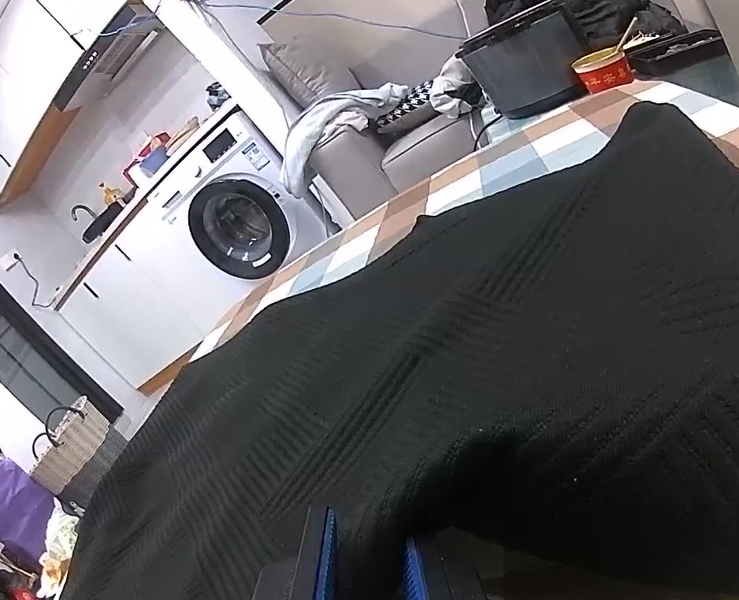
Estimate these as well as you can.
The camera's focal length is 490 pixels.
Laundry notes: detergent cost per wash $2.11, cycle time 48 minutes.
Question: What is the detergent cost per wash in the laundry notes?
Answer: The detergent cost per wash is $2.11.

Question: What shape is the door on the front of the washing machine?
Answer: The washing machine's door is round.

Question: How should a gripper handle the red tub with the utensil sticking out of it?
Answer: Keep it upright and grip gently

Question: What's the distance from my viewpoint to the surface at (x=686, y=528)? Use a full sentence.
Answer: Relative to the camera, the surface at (x=686, y=528) sits at a depth of 8 cm.

Question: Distance from camera to the washing machine at (x=234, y=227) minus distance to the red cup at (x=604, y=74): what is it? Use a full sentence.
Answer: With the red cup at (x=604, y=74) set to zero depth, the washing machine at (x=234, y=227) sits at 157 cm.

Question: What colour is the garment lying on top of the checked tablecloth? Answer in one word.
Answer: Black

